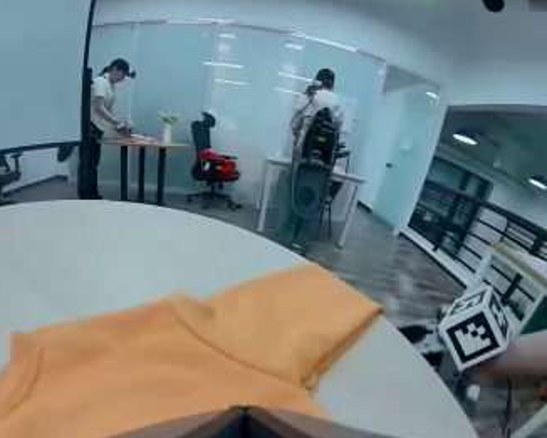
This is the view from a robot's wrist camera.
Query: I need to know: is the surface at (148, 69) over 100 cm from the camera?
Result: yep
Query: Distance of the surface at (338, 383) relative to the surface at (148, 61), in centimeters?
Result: 397 cm
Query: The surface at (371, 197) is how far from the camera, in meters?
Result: 4.50 m
